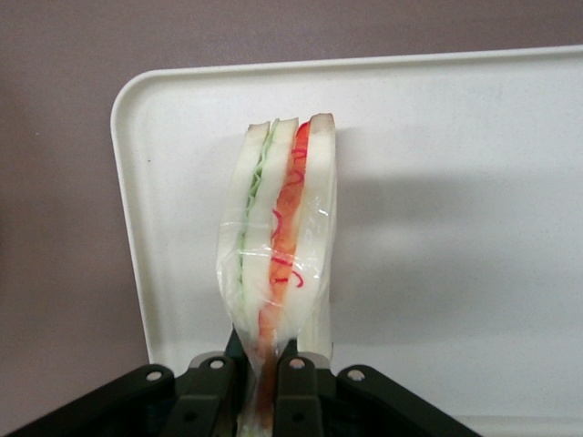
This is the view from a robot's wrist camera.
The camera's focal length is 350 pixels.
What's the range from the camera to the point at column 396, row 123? 8.4 in
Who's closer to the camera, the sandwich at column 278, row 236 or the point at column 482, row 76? the sandwich at column 278, row 236
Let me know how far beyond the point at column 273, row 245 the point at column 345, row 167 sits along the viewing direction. 3.4 in
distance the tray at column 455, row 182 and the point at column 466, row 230 1.3 in
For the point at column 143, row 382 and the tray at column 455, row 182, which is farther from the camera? the tray at column 455, row 182
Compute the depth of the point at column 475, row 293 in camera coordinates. 9.4 in
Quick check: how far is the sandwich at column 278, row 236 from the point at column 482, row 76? 6.4 in
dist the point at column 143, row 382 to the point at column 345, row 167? 6.4 in
